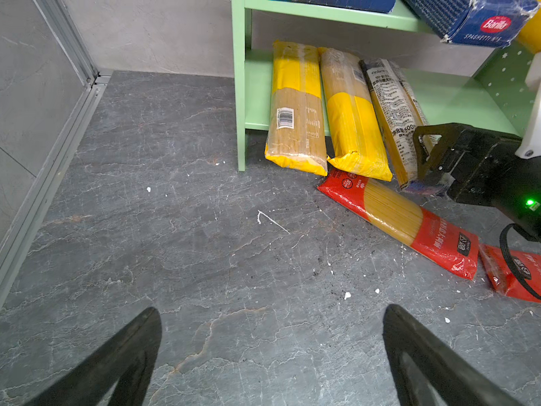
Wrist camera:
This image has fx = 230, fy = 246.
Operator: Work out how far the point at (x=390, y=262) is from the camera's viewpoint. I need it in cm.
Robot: 39.2 centimetres
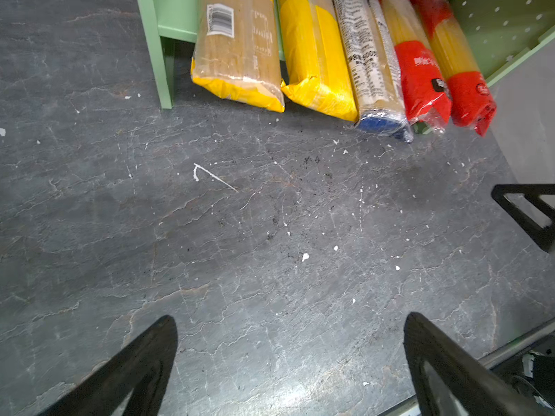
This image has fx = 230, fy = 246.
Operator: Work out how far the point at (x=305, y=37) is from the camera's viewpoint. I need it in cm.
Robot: 23.2 centimetres
